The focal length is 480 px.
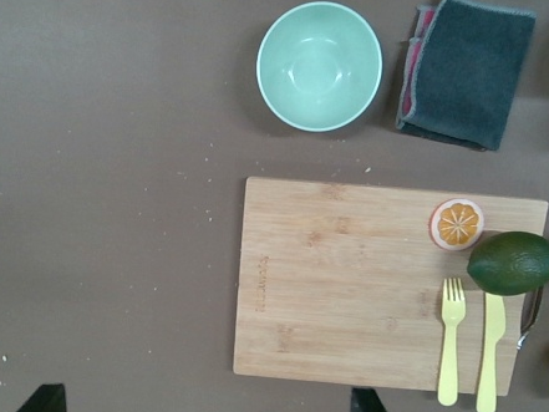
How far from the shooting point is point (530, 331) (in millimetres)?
575

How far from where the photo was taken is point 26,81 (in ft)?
1.71

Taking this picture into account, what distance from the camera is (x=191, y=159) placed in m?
0.54

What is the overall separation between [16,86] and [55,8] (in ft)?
0.31

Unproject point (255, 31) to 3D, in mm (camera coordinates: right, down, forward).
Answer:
(-21, -183, 513)

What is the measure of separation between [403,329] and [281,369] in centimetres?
15.0

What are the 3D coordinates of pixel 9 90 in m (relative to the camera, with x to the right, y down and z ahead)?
(-0.296, -0.129, 0.521)

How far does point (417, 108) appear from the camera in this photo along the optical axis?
0.49 meters

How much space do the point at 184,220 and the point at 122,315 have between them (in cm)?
14.3

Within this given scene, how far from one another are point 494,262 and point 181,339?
360 millimetres

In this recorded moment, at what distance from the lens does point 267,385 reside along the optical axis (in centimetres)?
58.7

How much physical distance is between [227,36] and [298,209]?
0.656ft

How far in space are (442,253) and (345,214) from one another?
11.6 cm

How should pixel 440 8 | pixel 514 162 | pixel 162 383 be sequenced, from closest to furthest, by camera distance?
pixel 440 8 < pixel 514 162 < pixel 162 383

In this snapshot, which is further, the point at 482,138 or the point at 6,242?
the point at 6,242

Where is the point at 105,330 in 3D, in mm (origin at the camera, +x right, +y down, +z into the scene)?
(-208, 153, 574)

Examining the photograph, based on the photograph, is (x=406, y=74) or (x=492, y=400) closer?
(x=406, y=74)

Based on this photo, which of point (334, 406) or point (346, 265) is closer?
point (346, 265)

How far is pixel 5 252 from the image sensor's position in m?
0.55

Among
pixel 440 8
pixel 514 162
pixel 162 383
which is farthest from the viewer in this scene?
pixel 162 383

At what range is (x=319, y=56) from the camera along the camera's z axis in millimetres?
505

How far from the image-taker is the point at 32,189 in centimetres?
54.1

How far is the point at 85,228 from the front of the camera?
550mm
